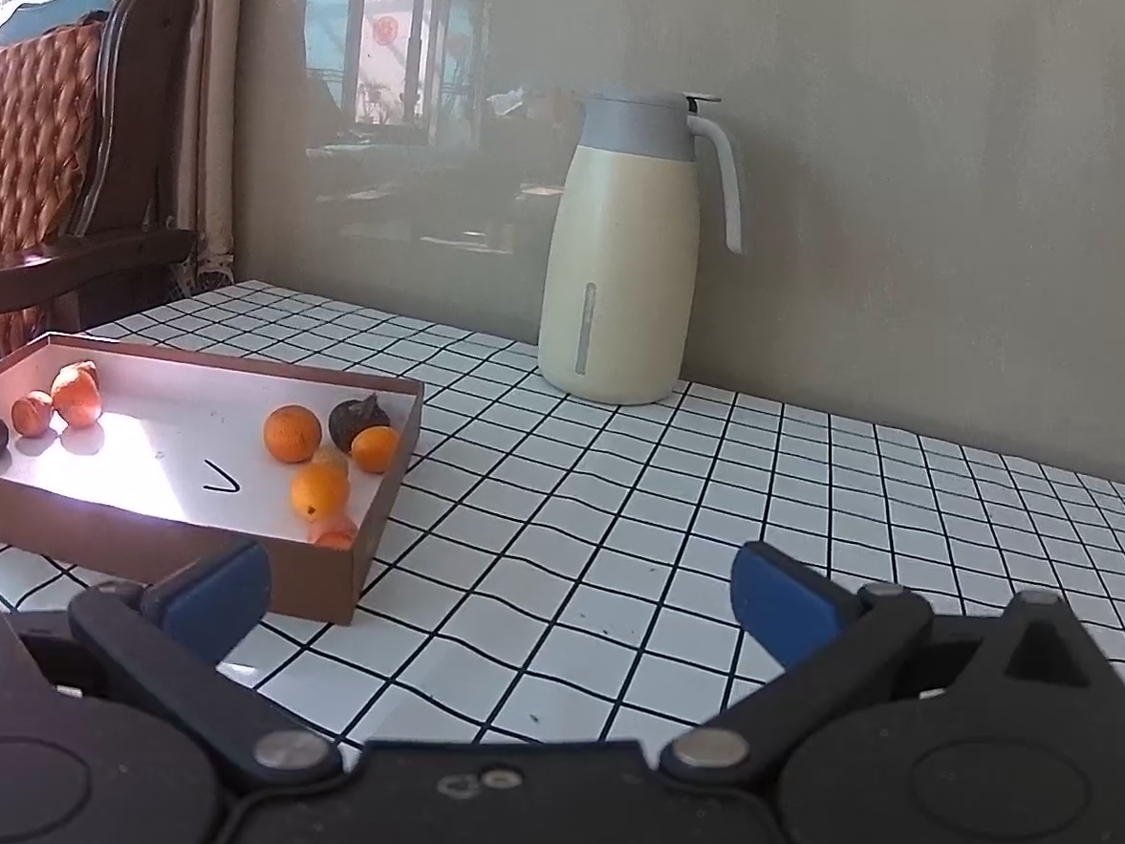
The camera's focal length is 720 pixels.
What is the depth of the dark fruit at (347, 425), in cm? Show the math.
True size ≈ 4.0 cm
Edge pixels: (331, 438), (378, 404)
Size in the image = √((378 − 331)² + (438 − 404)²) = 58 px
Distance from the camera = focal length × true size / size in the image = 720 × 4.0 / 58 = 49.7 cm
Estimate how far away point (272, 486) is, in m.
0.43
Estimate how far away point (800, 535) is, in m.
0.44
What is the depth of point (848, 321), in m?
0.63
